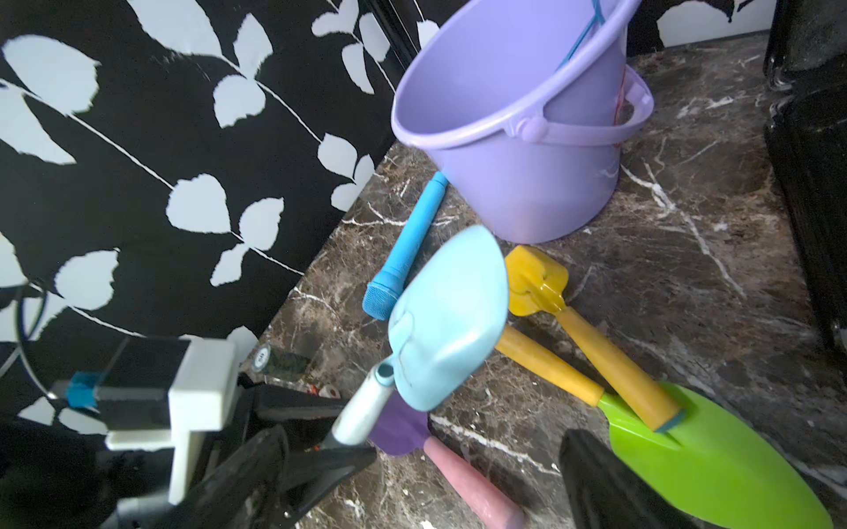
jaw tip to the green trowel seen at [715, 461] distance: 22.3 centimetres
